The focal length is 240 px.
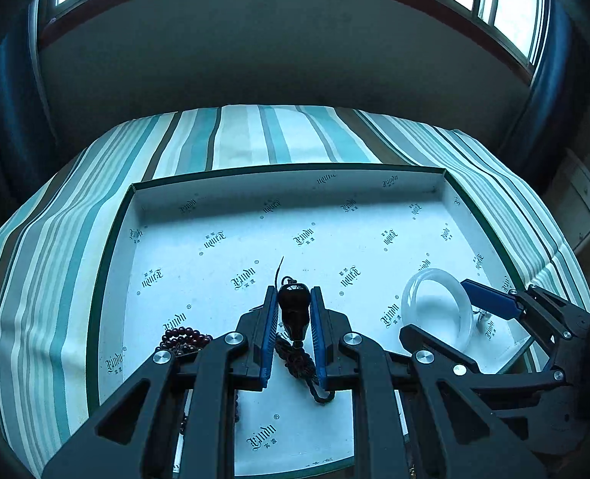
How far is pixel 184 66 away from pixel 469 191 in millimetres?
697

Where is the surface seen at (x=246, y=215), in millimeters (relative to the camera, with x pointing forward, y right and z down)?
(199, -42, -21)

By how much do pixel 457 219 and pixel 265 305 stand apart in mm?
232

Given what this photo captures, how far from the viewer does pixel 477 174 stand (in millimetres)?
320

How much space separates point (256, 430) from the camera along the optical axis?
0.10 metres

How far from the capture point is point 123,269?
0.14 metres

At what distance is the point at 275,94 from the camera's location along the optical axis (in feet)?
1.90

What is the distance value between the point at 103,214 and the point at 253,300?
7.52 inches

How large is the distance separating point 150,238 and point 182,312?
0.08 meters

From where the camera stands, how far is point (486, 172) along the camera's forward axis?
341mm

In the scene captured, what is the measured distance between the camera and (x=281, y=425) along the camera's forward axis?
0.10 meters

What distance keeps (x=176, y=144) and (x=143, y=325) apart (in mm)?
268

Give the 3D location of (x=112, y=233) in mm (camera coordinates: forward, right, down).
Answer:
(136, -136, -4)

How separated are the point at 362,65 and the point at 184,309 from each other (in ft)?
2.42

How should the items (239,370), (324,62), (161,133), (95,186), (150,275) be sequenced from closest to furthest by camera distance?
(239,370)
(150,275)
(95,186)
(161,133)
(324,62)

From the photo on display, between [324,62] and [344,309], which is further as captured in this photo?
[324,62]

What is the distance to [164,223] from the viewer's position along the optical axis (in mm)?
186

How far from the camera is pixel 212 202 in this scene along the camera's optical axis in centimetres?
19.7

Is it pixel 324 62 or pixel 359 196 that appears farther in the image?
pixel 324 62

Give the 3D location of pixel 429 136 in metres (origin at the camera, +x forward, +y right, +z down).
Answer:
(0.413, 0.291, -0.222)

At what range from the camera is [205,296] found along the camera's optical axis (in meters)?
0.15

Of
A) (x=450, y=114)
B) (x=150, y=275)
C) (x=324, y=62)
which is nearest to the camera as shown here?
(x=150, y=275)

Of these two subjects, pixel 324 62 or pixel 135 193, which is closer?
pixel 135 193
